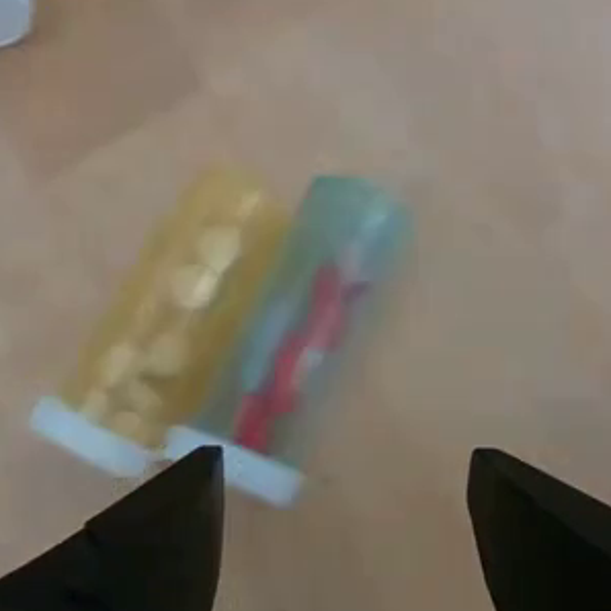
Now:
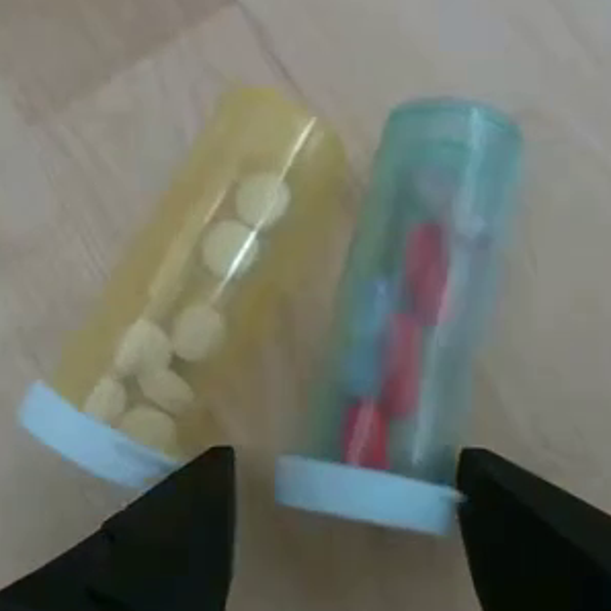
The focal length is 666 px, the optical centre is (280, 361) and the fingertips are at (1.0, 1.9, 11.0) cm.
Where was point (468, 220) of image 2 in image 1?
[353, 269]
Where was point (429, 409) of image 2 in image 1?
[307, 412]
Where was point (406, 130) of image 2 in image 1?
[314, 198]
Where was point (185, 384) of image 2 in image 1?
[154, 393]
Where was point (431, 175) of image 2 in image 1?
[328, 234]
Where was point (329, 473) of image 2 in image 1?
[234, 457]
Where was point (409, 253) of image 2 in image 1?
[307, 293]
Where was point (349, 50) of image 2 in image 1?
[288, 126]
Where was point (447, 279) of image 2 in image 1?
[337, 314]
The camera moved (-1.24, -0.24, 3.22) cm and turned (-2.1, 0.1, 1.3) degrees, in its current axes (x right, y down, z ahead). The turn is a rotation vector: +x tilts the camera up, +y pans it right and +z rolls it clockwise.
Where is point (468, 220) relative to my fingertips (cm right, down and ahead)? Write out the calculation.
Same point in image 1: (353, 269)
Lens distortion: small
Without the rotation = (353, 269) rotated by (2.1, -0.1, -1.3) degrees = (350, 242)
Disparity in x = 350 - 468 = -118 px
Pixels from centre = 350 - 280 = 70 px
Depth = (focal length * move right - pixels from centre * move ahead) / disparity = (666 * (-1.24) - 70 * 3.22) / (-118) = (-825.84 - 225.4) / (-118) = -1051.24 / (-118) = 8.9 cm
Right of the camera = (x - centre x) * depth / focal length = (468 - 280) * 8.9 / 666 = 2.5 cm
Down from the camera = (y - centre y) * depth / focal length = (220 - 361) * 8.9 / 666 = -1.9 cm
From the fingertips = (right, down, depth) - fingertips = (2.5, -1.9, 8.9) - (1.0, 1.9, 11.0) = (1.5, -3.8, -2.1) cm
Is that point where the fingertips would close? no
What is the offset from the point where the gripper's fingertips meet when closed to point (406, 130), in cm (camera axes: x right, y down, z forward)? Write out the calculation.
Same point in image 1: (314, 198)
Lens distortion: small
Without the rotation = (314, 198) rotated by (2.1, -0.1, -1.3) degrees = (309, 171)
Disparity in x = 309 - 406 = -97 px
Pixels from centre = 309 - 280 = 29 px
Depth = (focal length * move right - pixels from centre * move ahead) / disparity = (666 * (-1.24) - 29 * 3.22) / (-97) = (-825.84 - 93.38) / (-97) = -919.22 / (-97) = 9.5 cm
Right of the camera = (x - centre x) * depth / focal length = (406 - 280) * 9.5 / 666 = 1.8 cm
Down from the camera = (y - centre y) * depth / focal length = (130 - 361) * 9.5 / 666 = -3.3 cm
From the fingertips = (right, down, depth) - fingertips = (1.8, -3.3, 9.5) - (1.0, 1.9, 11.0) = (0.8, -5.2, -1.5) cm
Is that point where the fingertips would close? no
